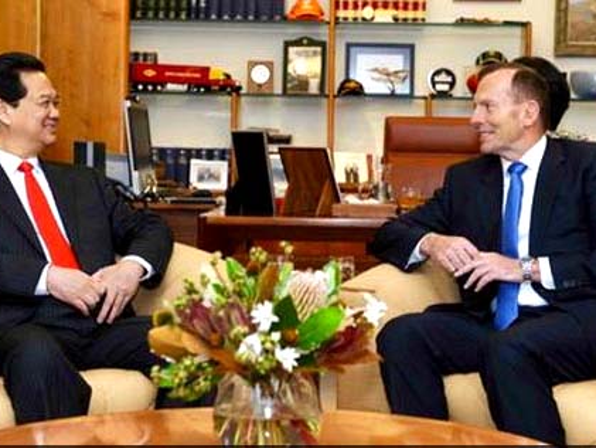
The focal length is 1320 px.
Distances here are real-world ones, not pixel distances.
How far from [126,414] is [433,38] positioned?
17.1 feet

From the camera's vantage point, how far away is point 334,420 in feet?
8.31

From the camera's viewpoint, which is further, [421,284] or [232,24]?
[232,24]

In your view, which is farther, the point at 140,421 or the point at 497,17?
the point at 497,17

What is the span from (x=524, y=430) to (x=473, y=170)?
0.90 m

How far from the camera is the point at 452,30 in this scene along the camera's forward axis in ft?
24.3

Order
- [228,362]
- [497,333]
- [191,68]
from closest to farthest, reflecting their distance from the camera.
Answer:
1. [228,362]
2. [497,333]
3. [191,68]

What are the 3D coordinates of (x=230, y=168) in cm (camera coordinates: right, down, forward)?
(-38, -31, 730)

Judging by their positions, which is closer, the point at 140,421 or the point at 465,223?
the point at 140,421

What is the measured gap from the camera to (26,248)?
348 cm

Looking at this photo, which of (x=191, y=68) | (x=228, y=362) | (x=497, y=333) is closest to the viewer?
(x=228, y=362)

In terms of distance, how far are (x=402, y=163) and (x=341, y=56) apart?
191cm

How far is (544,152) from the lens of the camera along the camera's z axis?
3.60 metres

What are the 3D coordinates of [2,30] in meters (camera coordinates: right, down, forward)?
(-1.34, -0.88, 6.00)

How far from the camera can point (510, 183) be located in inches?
142

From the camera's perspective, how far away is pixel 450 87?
24.1ft

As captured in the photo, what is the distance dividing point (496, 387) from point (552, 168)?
0.69m

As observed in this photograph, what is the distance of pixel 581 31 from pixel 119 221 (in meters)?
4.29

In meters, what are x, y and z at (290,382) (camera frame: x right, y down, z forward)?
(-0.01, 0.27, 2.23)

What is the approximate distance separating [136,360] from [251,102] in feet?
14.1

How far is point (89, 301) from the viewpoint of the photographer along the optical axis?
3390mm

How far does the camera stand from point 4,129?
11.9 ft

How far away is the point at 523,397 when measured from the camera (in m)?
3.09
